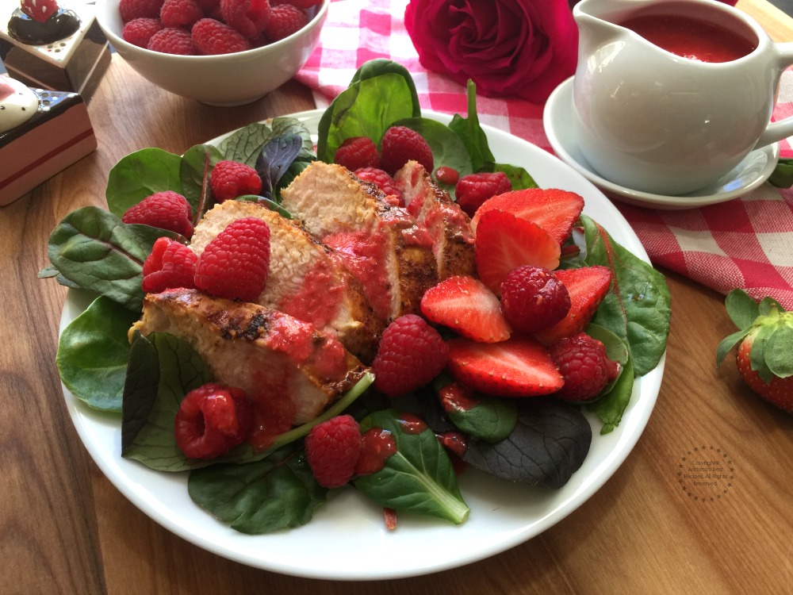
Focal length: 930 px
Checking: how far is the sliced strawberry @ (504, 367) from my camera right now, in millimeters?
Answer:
373 millimeters.
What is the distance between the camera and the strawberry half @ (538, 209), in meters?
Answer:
0.431 meters from the camera.
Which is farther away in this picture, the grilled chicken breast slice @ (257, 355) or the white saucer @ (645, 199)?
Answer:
The white saucer is deeper.
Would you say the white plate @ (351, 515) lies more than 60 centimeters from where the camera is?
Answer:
No
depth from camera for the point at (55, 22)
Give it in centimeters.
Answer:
Looks like 52.1 centimeters.
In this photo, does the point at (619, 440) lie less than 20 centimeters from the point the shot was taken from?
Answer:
No
